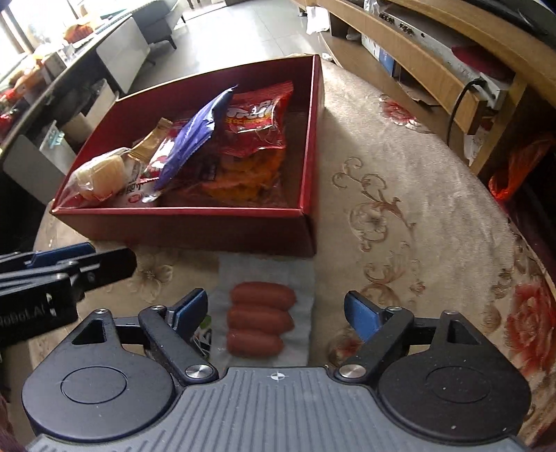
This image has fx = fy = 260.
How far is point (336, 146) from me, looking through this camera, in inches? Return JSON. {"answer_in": 9.2}
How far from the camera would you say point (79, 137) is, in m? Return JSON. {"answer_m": 0.643}
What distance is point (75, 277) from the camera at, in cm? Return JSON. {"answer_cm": 8.3}
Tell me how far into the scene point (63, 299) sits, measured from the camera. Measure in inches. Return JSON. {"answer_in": 2.8}
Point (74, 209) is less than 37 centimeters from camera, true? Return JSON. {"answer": true}
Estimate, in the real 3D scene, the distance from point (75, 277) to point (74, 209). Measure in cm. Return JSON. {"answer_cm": 15.3}
